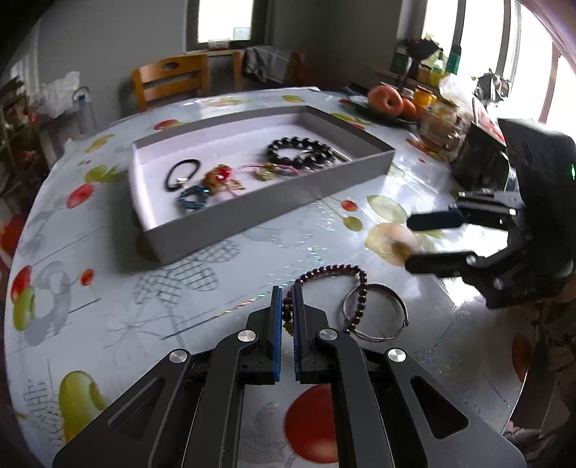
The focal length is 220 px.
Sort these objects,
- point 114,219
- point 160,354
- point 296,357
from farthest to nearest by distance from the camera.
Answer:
point 114,219 > point 160,354 > point 296,357

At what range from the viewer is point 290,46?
1.027 m

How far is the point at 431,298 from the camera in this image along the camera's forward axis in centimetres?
15.1

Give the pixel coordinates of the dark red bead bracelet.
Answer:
(325, 271)

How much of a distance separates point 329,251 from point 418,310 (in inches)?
3.44

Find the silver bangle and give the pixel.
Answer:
[374, 311]

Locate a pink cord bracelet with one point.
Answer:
(274, 169)

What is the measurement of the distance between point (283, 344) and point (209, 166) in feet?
0.693

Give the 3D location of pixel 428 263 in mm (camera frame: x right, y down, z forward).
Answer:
(98, 18, 133)

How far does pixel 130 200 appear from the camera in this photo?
0.646 ft

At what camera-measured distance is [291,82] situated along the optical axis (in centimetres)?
107.0

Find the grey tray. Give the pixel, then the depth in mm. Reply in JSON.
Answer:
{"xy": [274, 202], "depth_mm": 177}

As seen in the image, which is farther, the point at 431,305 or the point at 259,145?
the point at 259,145

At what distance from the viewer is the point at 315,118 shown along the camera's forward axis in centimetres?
34.4

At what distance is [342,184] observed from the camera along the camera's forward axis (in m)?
0.225

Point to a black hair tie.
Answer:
(182,175)

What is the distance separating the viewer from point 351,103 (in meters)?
0.557

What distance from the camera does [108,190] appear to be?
207 mm

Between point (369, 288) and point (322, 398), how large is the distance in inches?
3.41

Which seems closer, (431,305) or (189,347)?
(189,347)

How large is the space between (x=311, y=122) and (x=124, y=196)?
1.036 ft

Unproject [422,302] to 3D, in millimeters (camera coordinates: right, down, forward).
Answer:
(107, 51, 148)

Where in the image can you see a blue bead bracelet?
[194,198]
